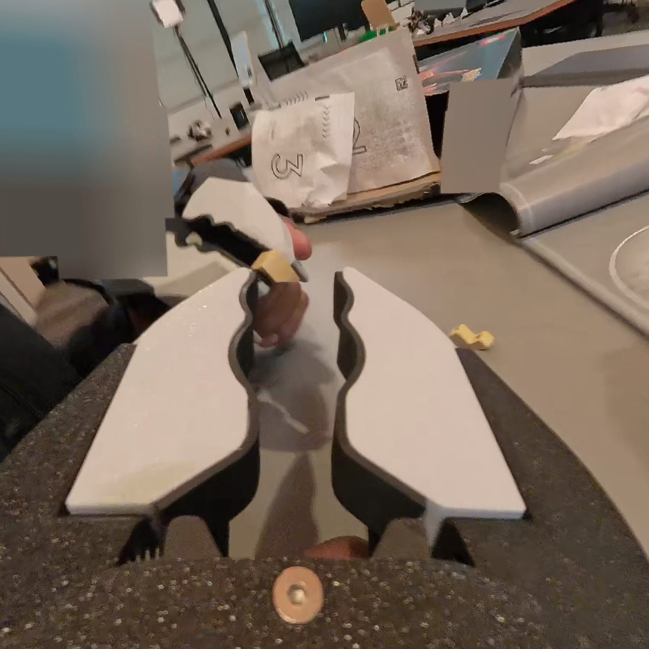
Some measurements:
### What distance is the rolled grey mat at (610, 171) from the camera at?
289 millimeters

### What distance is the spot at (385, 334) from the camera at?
100 millimeters

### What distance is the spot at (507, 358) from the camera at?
231 millimeters

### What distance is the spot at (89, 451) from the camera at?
69 millimeters

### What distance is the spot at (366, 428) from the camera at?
77 millimeters

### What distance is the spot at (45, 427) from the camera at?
72 millimeters

